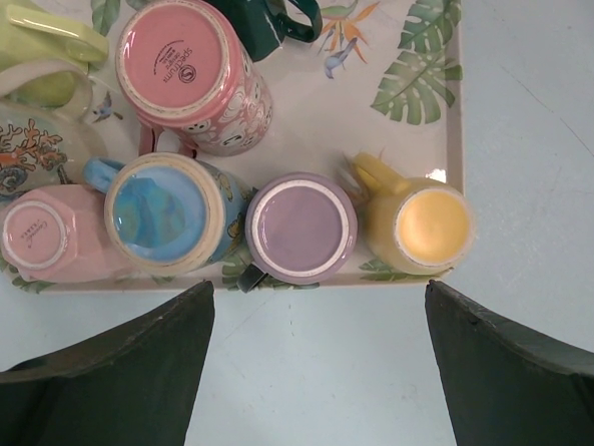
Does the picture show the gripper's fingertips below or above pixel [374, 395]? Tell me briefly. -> In the picture, the gripper's fingertips are above pixel [374, 395].
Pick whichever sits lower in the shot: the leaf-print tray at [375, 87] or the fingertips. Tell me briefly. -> In the shot, the fingertips appear lower than the leaf-print tray at [375, 87].
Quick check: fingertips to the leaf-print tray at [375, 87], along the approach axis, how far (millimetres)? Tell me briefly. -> 261 mm along the approach axis.
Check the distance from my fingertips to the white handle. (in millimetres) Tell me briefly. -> 306 mm.
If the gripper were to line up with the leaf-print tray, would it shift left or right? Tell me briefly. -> Right, that's it.
